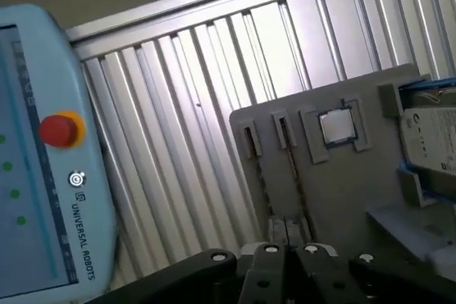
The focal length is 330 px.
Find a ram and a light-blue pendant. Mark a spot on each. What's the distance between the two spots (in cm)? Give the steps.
Ram: pixel (296, 179), depth ~ 34.5 cm
Light-blue pendant: pixel (38, 183), depth ~ 31.6 cm
Difference in the image plane ~ 25.7 cm
Depth difference = 34.5 - 31.6 = 2.9 cm
Total distance = sqrt(difference in the image plane**2 + depth difference**2) = sqrt(25.7**2 + 2.9**2) = 25.9 cm
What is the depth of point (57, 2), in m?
1.10
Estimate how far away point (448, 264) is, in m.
0.22
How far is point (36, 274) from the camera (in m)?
0.32
